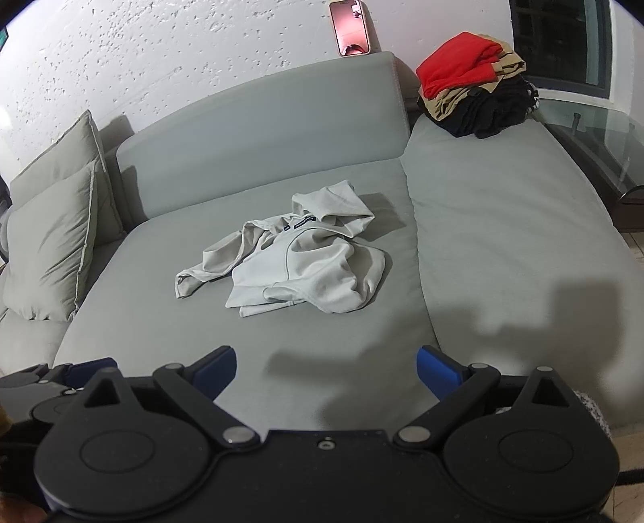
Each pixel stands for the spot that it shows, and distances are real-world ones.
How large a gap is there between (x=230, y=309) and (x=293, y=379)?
0.163 metres

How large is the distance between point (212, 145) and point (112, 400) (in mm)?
744

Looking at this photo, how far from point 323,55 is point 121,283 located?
735mm

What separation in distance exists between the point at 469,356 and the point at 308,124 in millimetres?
575

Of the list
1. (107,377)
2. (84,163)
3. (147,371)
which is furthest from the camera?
(84,163)

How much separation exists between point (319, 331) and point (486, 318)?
0.185 metres

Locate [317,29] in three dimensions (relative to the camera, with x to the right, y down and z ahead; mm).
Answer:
(-23, -611, 539)

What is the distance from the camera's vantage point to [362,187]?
1.833 ft

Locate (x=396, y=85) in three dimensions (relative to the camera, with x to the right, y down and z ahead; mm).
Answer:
(150, -421, 534)

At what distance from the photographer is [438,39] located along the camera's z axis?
1.692 feet

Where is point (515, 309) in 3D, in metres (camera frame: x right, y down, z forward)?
(0.188, 0.028, 0.256)

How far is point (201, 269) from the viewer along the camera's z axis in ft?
1.565

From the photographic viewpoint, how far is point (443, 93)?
1.454 feet

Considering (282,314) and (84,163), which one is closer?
(282,314)

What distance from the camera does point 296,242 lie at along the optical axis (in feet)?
1.279

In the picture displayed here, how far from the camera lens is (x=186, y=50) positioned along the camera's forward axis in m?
0.582

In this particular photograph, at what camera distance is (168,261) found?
57.3 centimetres

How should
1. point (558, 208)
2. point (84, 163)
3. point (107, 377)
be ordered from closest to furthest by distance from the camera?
point (107, 377) → point (558, 208) → point (84, 163)

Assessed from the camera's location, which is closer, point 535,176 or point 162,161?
point 535,176

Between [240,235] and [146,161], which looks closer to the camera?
[240,235]

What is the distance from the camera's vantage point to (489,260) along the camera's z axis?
30.6 centimetres

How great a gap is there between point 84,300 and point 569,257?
0.974m

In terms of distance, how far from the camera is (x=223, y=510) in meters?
0.036
